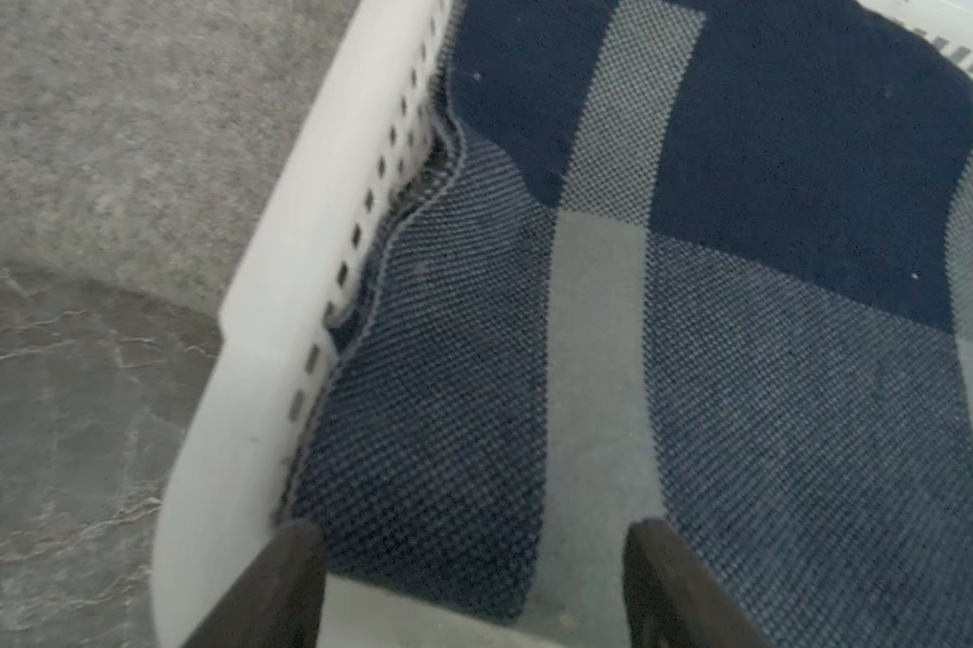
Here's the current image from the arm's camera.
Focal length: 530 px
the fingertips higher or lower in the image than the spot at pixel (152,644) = higher
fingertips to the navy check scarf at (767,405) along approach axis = 57 millimetres
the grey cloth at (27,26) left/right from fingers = 160 millimetres left
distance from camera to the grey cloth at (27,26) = 196 millimetres
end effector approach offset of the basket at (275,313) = 31 millimetres
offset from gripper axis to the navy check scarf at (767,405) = 90 millimetres right, 21 millimetres down
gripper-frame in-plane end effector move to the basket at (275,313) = 39 millimetres left, 26 millimetres up
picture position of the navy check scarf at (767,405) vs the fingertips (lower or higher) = higher
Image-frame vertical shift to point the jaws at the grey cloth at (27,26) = up
